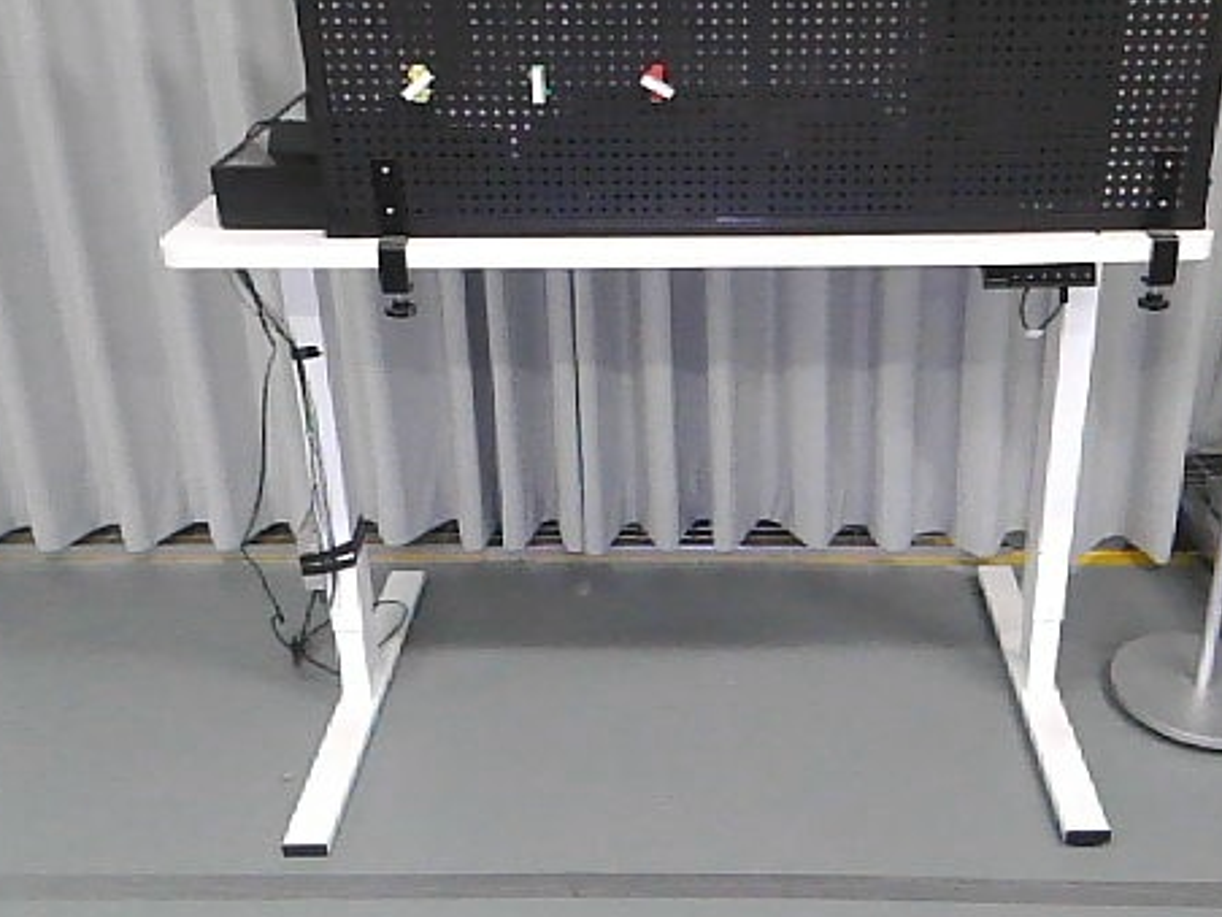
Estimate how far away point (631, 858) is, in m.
1.795
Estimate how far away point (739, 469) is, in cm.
236.8
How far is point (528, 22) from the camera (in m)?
1.393
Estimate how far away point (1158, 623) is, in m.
2.333
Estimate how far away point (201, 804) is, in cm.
196.8
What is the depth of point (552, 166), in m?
1.447
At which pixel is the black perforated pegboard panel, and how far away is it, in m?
(566, 17), 1.412 m
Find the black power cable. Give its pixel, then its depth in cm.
(339, 545), 195.4 cm
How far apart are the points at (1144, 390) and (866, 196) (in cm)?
104.3
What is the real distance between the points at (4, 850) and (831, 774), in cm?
117.3
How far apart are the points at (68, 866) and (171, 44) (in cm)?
126.9
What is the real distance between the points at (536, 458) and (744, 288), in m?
0.491
